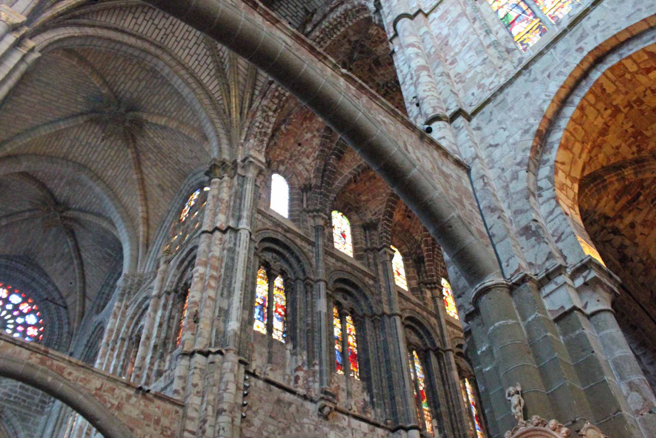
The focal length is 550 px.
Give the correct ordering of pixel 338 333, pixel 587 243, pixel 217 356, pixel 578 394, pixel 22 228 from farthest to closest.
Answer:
1. pixel 22 228
2. pixel 338 333
3. pixel 217 356
4. pixel 587 243
5. pixel 578 394

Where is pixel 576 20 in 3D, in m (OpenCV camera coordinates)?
(2.58, -2.06, 5.74)

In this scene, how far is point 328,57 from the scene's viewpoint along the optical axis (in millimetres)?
5472

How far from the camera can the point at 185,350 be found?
852 centimetres

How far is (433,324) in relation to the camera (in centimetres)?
1363

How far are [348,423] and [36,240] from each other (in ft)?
38.9

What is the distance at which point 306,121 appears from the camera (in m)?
14.1

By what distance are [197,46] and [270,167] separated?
10.6ft

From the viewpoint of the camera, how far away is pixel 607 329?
4.07 m

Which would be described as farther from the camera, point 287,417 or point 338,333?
point 338,333

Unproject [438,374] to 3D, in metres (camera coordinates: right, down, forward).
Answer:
(2.50, 3.54, 12.56)

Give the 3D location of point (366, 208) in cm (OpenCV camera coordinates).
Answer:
(104, -27, 1506)

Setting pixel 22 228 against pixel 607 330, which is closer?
pixel 607 330

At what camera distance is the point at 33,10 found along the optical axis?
27.7 feet

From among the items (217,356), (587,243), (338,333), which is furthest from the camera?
(338,333)

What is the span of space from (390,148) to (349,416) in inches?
239

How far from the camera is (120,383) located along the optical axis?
23.8 ft

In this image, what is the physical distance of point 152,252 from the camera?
46.7 ft

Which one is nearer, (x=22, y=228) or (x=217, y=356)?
(x=217, y=356)

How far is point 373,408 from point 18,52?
8271 millimetres

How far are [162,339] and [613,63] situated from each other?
860cm

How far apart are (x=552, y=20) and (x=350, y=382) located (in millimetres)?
7113

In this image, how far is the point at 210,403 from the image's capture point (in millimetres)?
7828
